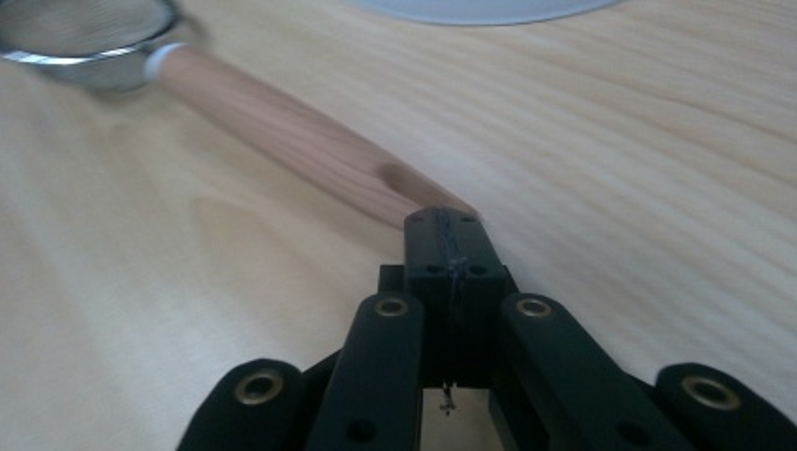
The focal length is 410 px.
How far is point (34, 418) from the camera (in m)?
0.108
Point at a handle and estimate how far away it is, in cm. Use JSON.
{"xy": [294, 134], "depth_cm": 12.1}
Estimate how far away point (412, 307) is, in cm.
7.1
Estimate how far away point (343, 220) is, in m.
0.125
